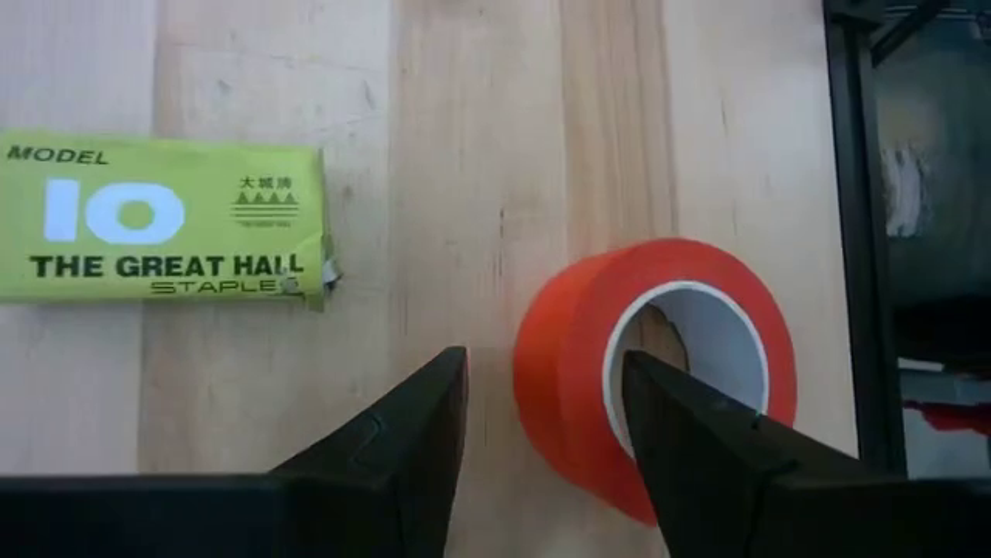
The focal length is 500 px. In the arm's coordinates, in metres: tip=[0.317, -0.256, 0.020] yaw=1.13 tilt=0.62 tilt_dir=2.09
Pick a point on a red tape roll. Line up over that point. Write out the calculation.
Red tape roll: at (575, 372)
Where the gripper would land: (545, 370)
Gap right in the image ≈ -0.004 m
Gap up in the image ≈ 0.000 m
Image right, in the arm's axes = (cos(yaw), sin(yaw)) = (cos(1.13), sin(1.13)) = (0.427, 0.904)
Image up, in the arm's axes = (-sin(yaw), cos(yaw)) = (-0.904, 0.427)
Move = gap right * image right + gap up * image up = -0.004 * (0.427, 0.904) + 0.000 * (-0.904, 0.427) = (-0.002, -0.004) m
New position = tip + move = (0.317, -0.256) + (-0.002, -0.004) = (0.315, -0.260) m
Length of the move = sqrt((-0.002)^2 + (-0.004)^2) = 0.004 m
Already lined up (within 0.02 m)? 0.004 < 0.02, so yes
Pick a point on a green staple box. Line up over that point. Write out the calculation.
Green staple box: at (161, 217)
Where the gripper would land: (545, 370)
Gap right in the image ≈ -0.072 m
Gap up in the image ≈ 0.024 m
Image right, in the arm's axes = (cos(yaw), sin(yaw)) = (cos(1.13), sin(1.13)) = (0.427, 0.904)
Image up, in the arm's axes = (-sin(yaw), cos(yaw)) = (-0.904, 0.427)
Move = gap right * image right + gap up * image up = -0.072 * (0.427, 0.904) + 0.024 * (-0.904, 0.427) = (-0.052, -0.055) m
New position = tip + move = (0.317, -0.256) + (-0.052, -0.055) = (0.265, -0.311) m
Length of the move = sqrt((-0.052)^2 + (-0.055)^2) = 0.076 m
Already lined up (within 0.02 m)? 0.076 >= 0.02, so no
